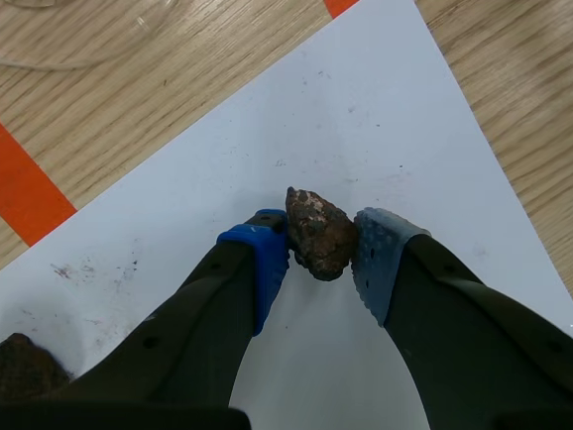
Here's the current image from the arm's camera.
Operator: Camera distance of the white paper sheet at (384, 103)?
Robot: 119 mm.
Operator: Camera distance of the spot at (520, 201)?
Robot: 129 mm.
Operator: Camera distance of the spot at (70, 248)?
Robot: 123 mm.
